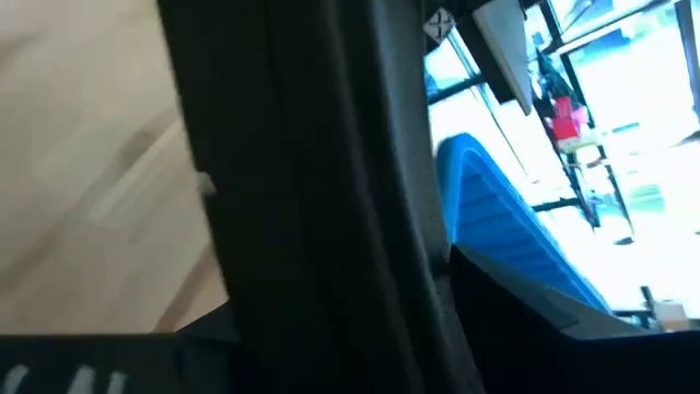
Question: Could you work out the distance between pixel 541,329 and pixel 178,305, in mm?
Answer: 305 mm

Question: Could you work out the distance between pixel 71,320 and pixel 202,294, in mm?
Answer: 94 mm

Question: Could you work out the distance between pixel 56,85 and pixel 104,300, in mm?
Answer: 168 mm

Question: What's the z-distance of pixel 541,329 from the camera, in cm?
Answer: 6.2 cm

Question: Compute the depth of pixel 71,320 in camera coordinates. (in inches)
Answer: 9.6 in

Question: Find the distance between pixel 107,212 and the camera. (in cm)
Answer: 27.5 cm

